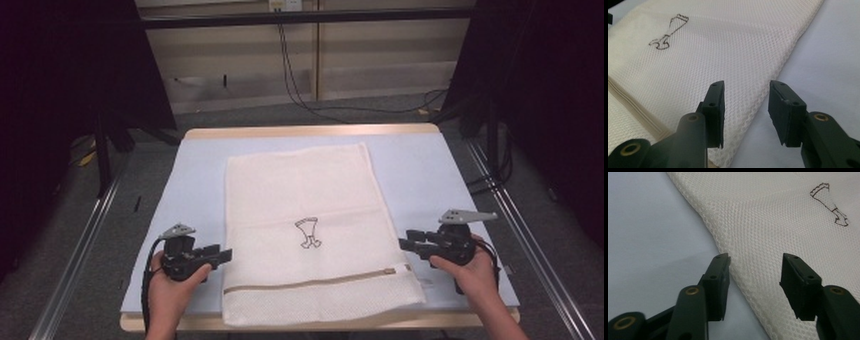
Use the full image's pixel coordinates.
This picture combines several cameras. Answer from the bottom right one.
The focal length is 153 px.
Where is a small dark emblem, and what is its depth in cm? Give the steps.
Position in the image: (829, 203)
Edges: (816, 186), (846, 220)
Span in pixels = sqrt((846 - 816)^2 + (220 - 186)^2) = 45 px
True span: about 7.0 cm
Depth = focal length * true span / span in pixels = 153 * 7.0 / 45 = 23.8 cm
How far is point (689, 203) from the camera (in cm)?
15.0
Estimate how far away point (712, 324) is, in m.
0.12
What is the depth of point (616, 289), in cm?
10.1
